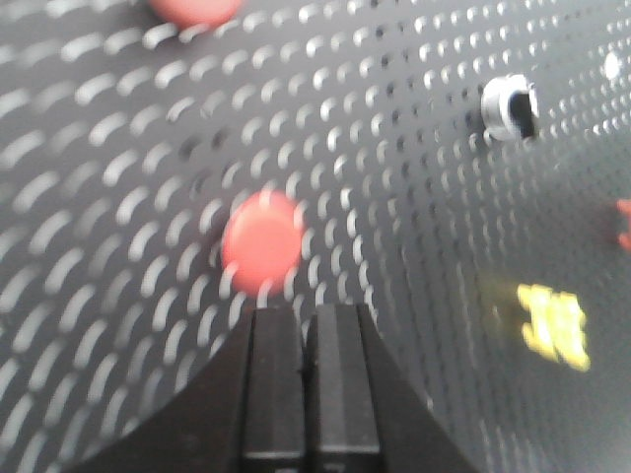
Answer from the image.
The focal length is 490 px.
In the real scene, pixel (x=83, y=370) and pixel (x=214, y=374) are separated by 14.1 cm, point to point.
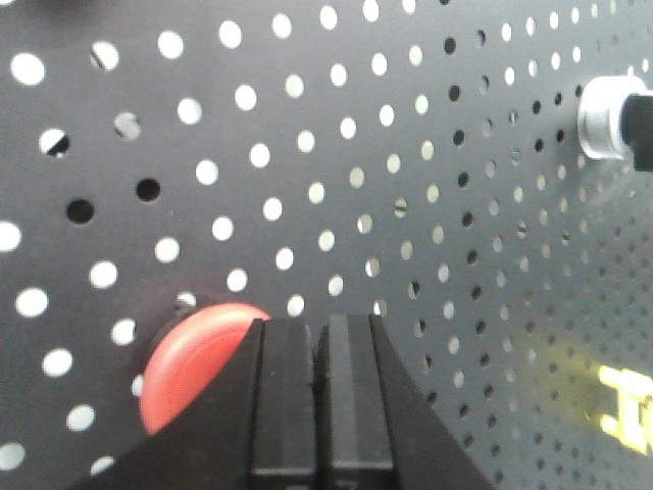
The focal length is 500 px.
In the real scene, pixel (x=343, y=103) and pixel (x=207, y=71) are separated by 4.4 cm, point to point.
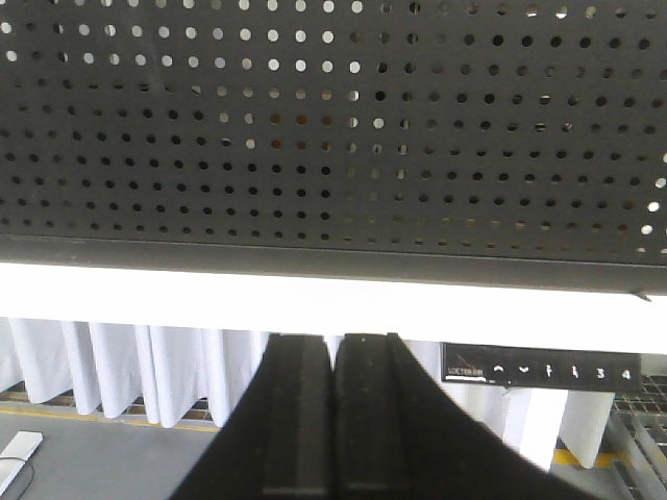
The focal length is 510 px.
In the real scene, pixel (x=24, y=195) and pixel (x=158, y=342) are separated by 91.4 cm, point to point.
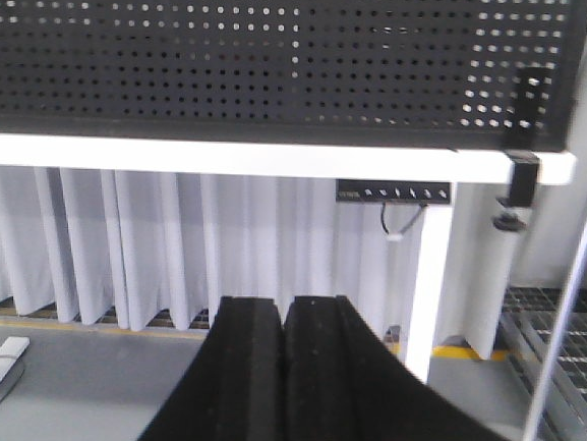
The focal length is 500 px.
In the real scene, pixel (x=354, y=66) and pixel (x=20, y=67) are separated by 37.2 cm, point to point.
